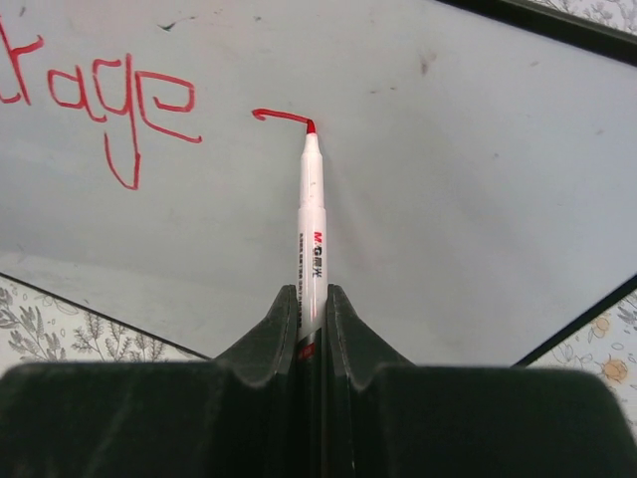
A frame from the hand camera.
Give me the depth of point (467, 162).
13.7 centimeters
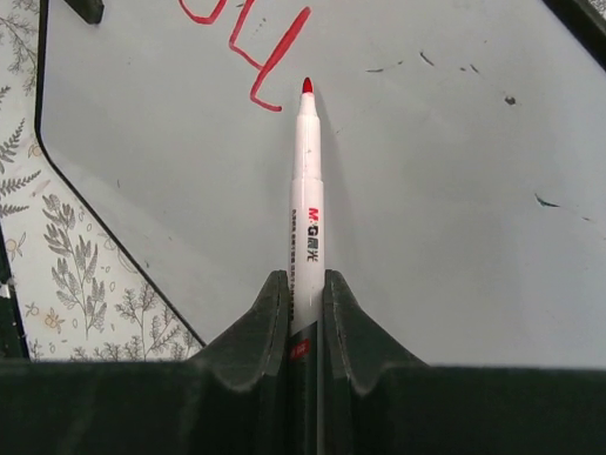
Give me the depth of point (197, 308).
31.0 centimeters
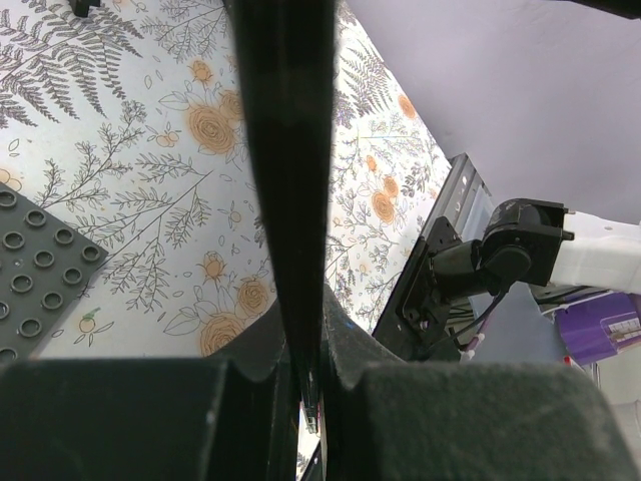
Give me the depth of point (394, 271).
43.5 centimeters
